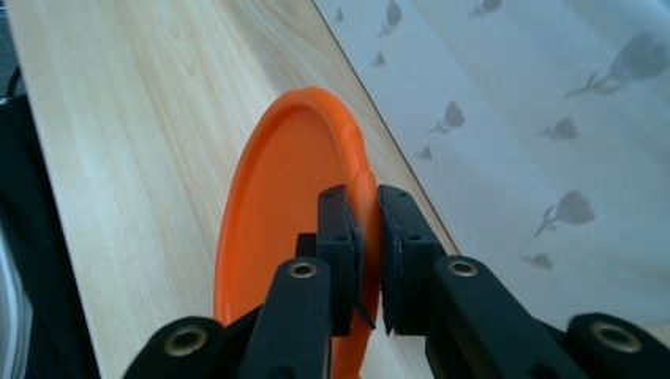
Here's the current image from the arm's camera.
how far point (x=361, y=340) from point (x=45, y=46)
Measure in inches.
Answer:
~14.6 inches
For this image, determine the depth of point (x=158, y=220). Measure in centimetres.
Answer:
~25.4 centimetres
